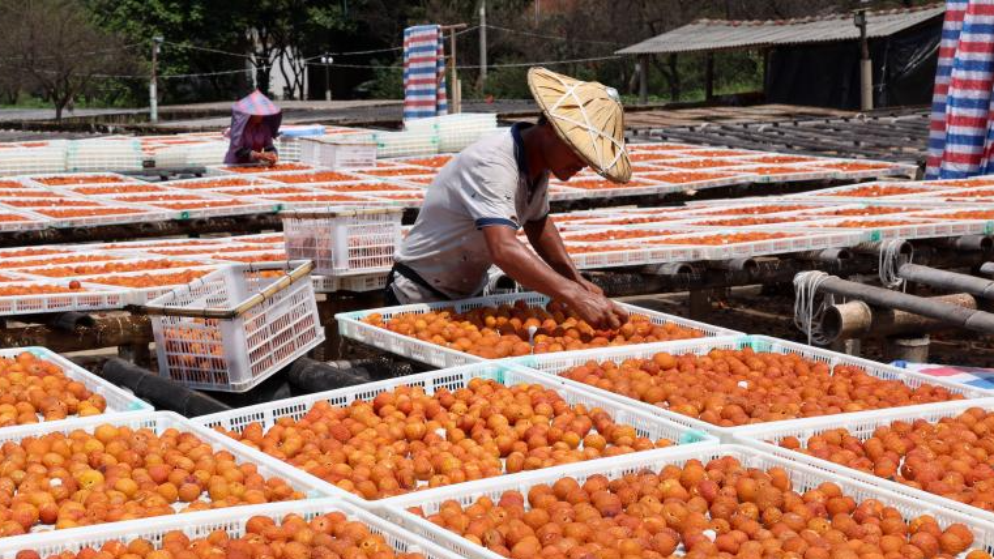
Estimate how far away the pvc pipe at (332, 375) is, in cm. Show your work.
Edges: (290, 388), (368, 375)
Physical size ≈ 35.8 cm
Size in the image = √((368 - 290)² + (388 - 375)²) = 79 px
Focal length ≈ 1270 px
Distance = focal length × physical size / size in the image = 1270 × 35.8 / 79 = 575.5 cm
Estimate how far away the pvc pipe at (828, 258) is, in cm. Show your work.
Edges: (799, 255), (850, 258)
Physical size ≈ 31.3 cm
Size in the image = √((850 - 799)² + (258 - 255)²) = 51 px
Distance = focal length × physical size / size in the image = 1270 × 31.3 / 51 = 779.4 cm
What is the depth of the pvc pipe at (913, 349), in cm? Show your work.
Edges: (890, 349), (929, 349)
Physical size ≈ 21.4 cm
Size in the image = 929 - 890 = 39 px
Distance = focal length × physical size / size in the image = 1270 × 21.4 / 39 = 696.9 cm
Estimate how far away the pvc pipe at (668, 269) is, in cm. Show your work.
Edges: (642, 269), (693, 269)
Physical size ≈ 30.3 cm
Size in the image = 693 - 642 = 51 px
Distance = focal length × physical size / size in the image = 1270 × 30.3 / 51 = 754.5 cm
